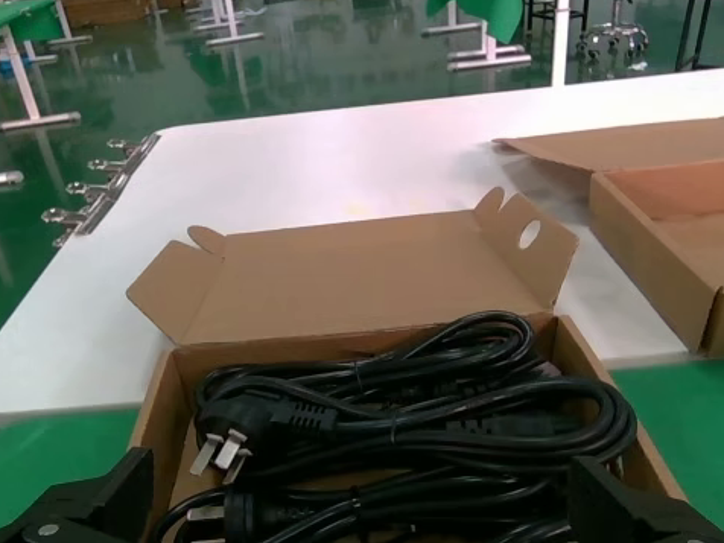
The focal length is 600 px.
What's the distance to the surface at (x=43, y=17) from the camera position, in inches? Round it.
126 inches
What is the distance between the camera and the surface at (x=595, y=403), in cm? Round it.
31 centimeters
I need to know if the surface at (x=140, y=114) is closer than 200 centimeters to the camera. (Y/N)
N
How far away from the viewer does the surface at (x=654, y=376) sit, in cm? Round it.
37 centimeters
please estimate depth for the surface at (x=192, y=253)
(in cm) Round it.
47 centimeters
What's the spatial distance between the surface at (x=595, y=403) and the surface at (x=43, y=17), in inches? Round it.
149 inches
